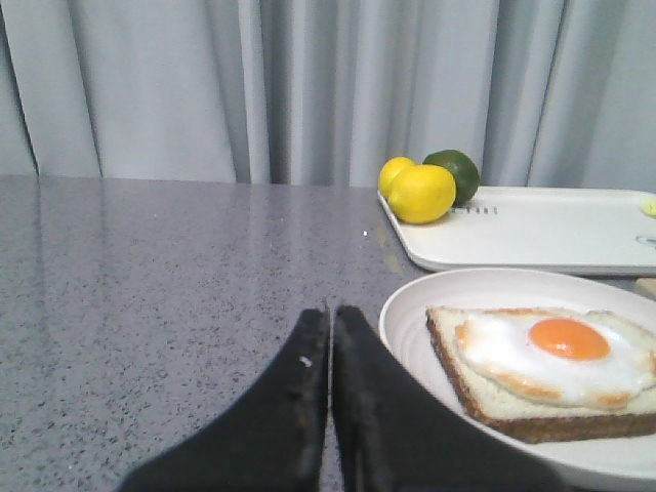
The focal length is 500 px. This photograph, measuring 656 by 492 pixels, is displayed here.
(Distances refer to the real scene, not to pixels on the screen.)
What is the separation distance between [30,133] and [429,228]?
0.538 meters

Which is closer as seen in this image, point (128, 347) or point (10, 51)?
point (128, 347)

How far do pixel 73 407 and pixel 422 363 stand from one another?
0.625 feet

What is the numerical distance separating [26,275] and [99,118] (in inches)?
13.53

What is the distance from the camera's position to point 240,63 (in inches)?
27.13

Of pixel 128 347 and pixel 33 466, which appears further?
pixel 128 347

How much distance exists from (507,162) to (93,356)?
23.41 inches

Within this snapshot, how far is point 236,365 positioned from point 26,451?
0.356 feet

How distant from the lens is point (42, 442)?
0.771 ft

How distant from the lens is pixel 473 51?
2.163 feet

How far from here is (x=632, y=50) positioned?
0.708 metres

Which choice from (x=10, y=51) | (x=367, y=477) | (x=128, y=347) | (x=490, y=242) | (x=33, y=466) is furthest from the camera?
(x=10, y=51)

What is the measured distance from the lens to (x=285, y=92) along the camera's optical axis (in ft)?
2.310

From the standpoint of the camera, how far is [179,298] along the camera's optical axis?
37.4 cm

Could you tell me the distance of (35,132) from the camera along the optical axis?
674 mm

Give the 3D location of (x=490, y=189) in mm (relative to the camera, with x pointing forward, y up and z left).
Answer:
(675, 46, -216)

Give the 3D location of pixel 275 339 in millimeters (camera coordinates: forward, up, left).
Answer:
(323, -75, 34)

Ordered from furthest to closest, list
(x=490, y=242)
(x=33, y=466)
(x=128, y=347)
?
(x=490, y=242) > (x=128, y=347) > (x=33, y=466)

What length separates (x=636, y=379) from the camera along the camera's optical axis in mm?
257

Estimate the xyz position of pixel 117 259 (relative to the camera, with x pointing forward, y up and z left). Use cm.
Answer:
(44.0, -3.2, 18.4)

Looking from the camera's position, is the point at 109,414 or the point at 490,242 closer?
the point at 109,414

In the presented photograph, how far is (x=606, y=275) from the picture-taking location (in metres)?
0.445
